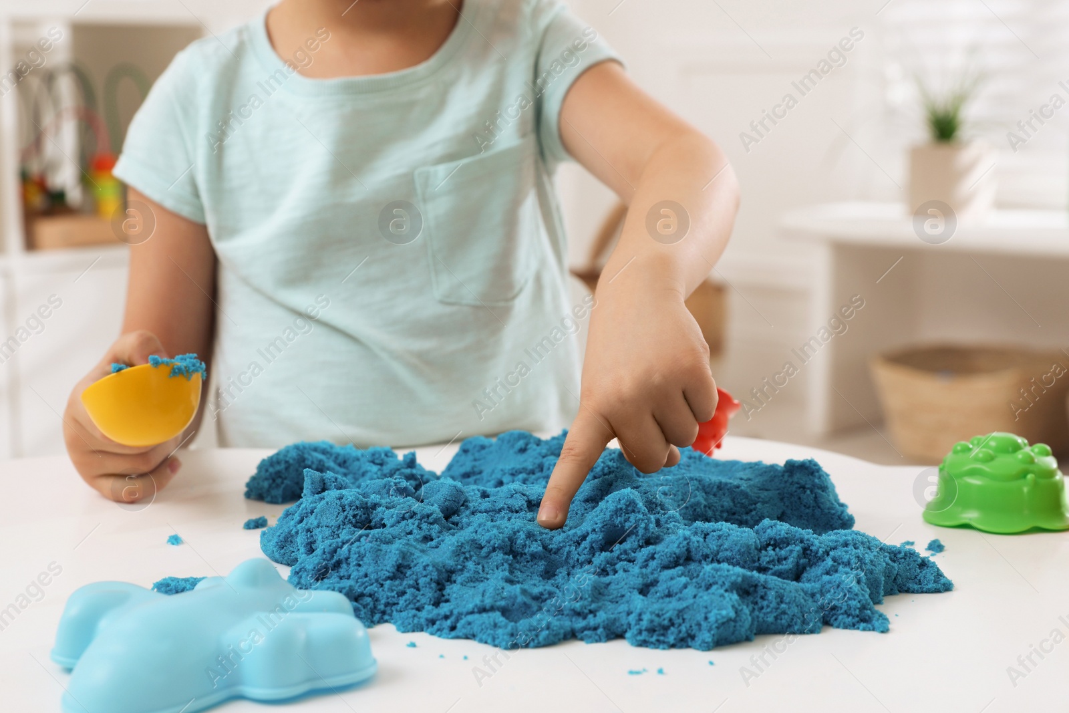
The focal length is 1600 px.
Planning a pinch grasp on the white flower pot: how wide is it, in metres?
0.11 m
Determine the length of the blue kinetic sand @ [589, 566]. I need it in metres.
0.33 m
